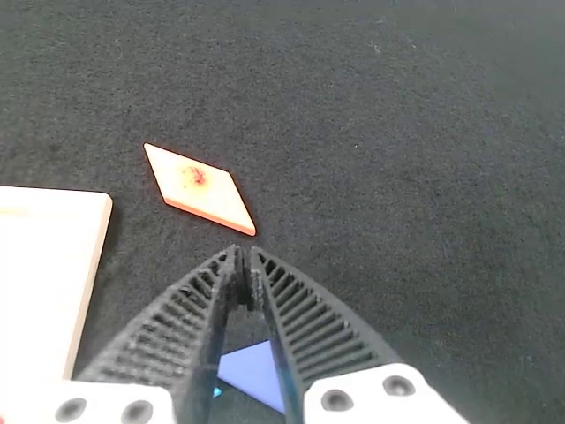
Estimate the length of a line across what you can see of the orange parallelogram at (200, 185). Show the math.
True size ≈ 2.6 cm
Opposite edges: (190, 213), (209, 165)
Size in pixels = √((209 - 190)² + (213 - 165)²) = 52 px
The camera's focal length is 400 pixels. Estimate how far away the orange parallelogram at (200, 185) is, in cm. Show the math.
Depth = focal length · true size / size in pixels = 400 · 2.6 / 52 = 20.0 cm
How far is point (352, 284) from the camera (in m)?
0.19
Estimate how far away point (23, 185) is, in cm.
20.3
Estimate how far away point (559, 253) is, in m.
0.21
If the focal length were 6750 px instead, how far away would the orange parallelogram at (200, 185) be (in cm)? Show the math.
Depth = focal length · true size / size in pixels = 6750 · 2.6 / 52 = 337.5 cm
